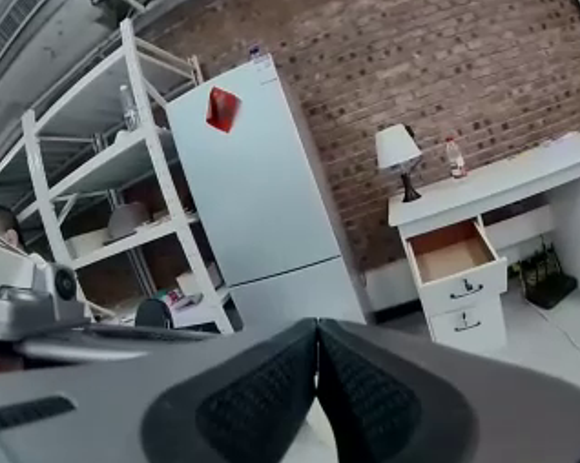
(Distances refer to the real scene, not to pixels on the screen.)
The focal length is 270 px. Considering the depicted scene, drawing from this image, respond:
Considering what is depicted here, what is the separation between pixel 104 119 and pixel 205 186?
47.37 inches

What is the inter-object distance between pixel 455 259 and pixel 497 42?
137.8 cm

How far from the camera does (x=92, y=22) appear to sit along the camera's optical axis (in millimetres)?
1405

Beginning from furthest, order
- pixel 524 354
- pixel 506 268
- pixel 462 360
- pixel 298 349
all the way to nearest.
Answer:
pixel 524 354
pixel 506 268
pixel 298 349
pixel 462 360

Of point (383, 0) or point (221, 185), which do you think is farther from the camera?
point (383, 0)

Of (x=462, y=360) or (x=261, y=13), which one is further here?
(x=261, y=13)

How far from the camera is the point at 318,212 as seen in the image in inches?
41.35

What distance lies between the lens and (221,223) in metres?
1.156

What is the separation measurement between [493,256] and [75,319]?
109.4 cm

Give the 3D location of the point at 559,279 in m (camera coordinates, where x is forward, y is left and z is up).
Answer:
(1.120, -1.440, -0.331)

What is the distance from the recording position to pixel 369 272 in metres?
1.683

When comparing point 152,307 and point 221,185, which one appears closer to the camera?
point 152,307

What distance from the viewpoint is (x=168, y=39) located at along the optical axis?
5.368 ft

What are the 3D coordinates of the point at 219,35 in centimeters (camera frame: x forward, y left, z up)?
(154.5, 50.4, 128.9)

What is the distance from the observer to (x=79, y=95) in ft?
3.924

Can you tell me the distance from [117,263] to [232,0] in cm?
218.8

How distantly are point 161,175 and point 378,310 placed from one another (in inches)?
57.39

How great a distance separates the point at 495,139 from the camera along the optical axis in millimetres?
1313

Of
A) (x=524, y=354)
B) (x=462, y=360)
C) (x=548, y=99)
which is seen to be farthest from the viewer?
(x=548, y=99)

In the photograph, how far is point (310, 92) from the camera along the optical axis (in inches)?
59.39

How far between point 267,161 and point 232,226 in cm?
31.1

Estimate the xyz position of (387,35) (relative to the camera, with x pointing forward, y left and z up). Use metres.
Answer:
(1.309, -0.569, 1.151)

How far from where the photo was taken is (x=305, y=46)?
4.730ft
